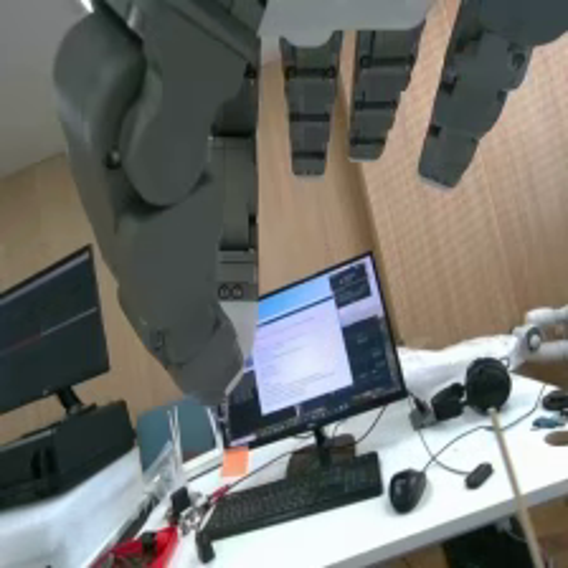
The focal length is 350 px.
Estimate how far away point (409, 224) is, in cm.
244.4
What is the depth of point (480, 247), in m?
2.423
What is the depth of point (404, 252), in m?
2.446
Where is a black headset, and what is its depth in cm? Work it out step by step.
Pixel: (488, 381)
Edges: (437, 394), (509, 380)
Size in pixels = √((509 − 437)² + (394 − 380)²) = 73 px
Real size ≈ 18.5 cm
Distance from the camera = focal length × real size ÷ size in pixels = 350 × 18.5 ÷ 73 = 88.7 cm
